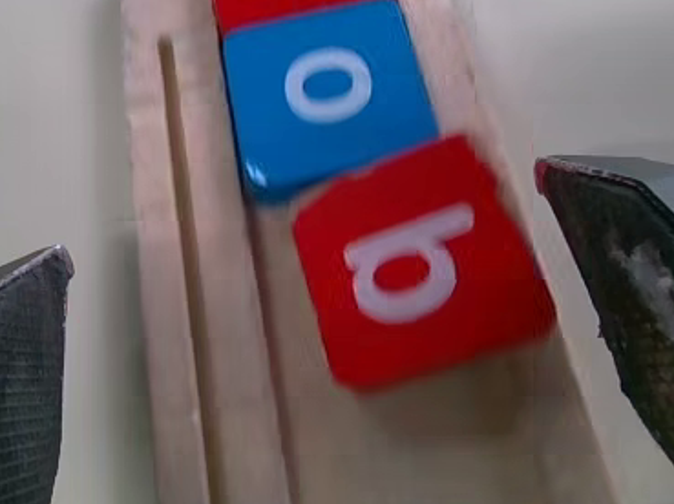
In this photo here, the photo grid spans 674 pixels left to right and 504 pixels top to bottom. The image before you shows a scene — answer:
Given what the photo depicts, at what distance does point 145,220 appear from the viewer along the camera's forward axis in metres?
0.117

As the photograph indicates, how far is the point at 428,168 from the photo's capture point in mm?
109

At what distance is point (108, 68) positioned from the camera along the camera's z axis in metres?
0.134

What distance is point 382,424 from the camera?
4.17 inches

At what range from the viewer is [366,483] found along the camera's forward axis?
10.4 centimetres

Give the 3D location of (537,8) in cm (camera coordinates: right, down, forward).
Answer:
(3.6, -4.5, 13.5)

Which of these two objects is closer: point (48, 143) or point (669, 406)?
point (669, 406)

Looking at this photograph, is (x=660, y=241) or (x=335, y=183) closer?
(x=660, y=241)

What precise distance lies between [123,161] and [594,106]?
0.270ft

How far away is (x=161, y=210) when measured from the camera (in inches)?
4.61

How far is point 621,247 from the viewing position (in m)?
0.084

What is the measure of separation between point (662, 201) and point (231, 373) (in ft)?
0.204

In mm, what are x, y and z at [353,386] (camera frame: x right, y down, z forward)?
(2, 18, 100)

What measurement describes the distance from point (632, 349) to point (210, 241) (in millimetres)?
61

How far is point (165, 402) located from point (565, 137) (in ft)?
0.256

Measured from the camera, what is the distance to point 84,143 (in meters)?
0.128

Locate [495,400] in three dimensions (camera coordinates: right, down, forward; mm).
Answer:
(22, 21, 108)

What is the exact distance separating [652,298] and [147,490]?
0.241 ft

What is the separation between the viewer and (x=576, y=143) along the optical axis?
0.125 metres

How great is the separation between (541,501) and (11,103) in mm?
113

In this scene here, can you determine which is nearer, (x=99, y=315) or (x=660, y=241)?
(x=660, y=241)
